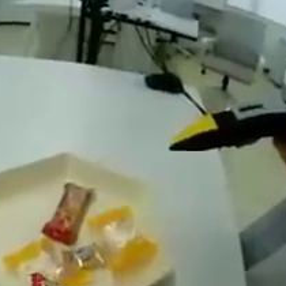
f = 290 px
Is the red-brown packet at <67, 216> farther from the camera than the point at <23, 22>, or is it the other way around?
the point at <23, 22>

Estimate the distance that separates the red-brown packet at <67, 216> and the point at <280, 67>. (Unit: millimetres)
4618 mm

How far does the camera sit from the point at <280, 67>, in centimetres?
408.1 cm

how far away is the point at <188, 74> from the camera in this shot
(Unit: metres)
3.292 m

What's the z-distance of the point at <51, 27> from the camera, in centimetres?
214.7 cm

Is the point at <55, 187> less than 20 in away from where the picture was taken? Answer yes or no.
yes

